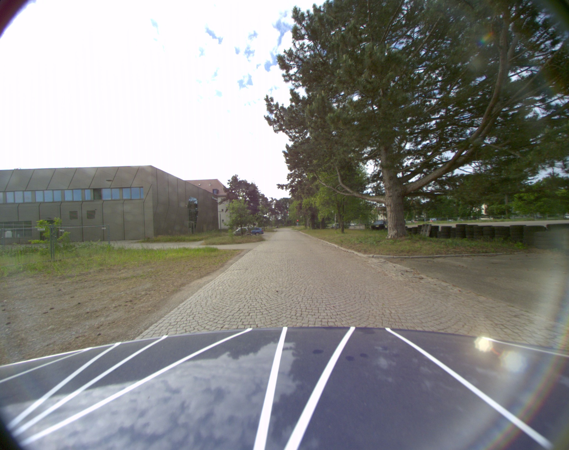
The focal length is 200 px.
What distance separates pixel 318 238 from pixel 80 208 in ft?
103

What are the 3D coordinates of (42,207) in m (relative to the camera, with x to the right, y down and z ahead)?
(-32.35, -2.58, 26.61)

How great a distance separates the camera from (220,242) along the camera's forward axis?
1835 cm

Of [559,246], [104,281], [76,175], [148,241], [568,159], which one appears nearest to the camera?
[568,159]

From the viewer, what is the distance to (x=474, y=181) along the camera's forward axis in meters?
7.49

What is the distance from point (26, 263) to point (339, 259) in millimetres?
16452

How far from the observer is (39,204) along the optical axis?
86.7 ft

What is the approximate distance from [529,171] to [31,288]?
1379cm

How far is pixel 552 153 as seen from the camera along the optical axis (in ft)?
14.8

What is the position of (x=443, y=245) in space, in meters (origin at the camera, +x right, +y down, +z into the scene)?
(7.59, 0.88, 9.58)

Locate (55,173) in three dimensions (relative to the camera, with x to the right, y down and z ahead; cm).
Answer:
(-3051, -709, 2649)

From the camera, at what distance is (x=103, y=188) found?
26745mm

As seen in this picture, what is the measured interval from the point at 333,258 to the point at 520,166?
6923 millimetres

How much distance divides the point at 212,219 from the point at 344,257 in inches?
1729

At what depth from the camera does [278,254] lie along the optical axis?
11.8 metres

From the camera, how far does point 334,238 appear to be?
706 inches

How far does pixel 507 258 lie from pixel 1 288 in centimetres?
1778

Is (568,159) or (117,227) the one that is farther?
(117,227)

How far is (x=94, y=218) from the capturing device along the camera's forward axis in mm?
26601

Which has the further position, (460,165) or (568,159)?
(460,165)

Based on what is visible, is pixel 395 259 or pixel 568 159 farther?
pixel 395 259

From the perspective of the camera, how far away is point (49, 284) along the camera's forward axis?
653 centimetres

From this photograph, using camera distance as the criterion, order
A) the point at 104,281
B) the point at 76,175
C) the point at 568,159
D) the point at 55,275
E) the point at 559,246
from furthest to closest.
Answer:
the point at 76,175 → the point at 559,246 → the point at 55,275 → the point at 104,281 → the point at 568,159
